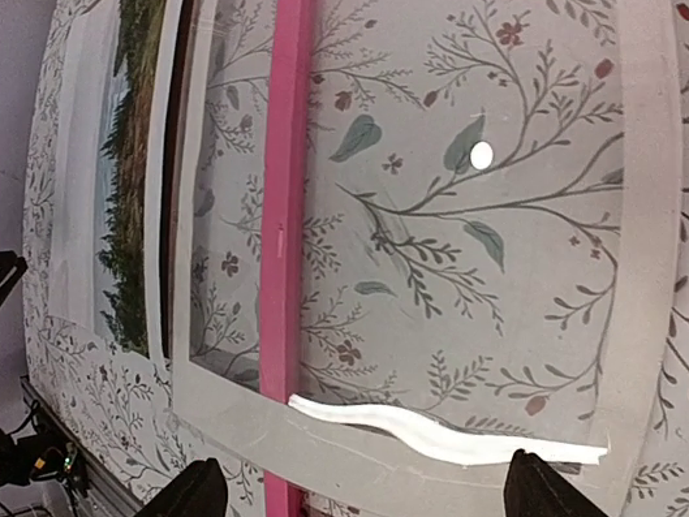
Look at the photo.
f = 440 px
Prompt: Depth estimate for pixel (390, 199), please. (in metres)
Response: 0.219 m.

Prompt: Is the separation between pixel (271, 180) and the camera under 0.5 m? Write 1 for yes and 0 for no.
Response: 1

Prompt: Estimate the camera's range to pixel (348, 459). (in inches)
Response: It's about 9.0 in away.

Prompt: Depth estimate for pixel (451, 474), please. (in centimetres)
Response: I'd estimate 20.2 cm.

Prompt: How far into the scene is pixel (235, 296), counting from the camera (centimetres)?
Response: Estimated at 28.7 cm.

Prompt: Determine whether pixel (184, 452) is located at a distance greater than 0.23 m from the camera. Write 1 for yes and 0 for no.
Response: 1

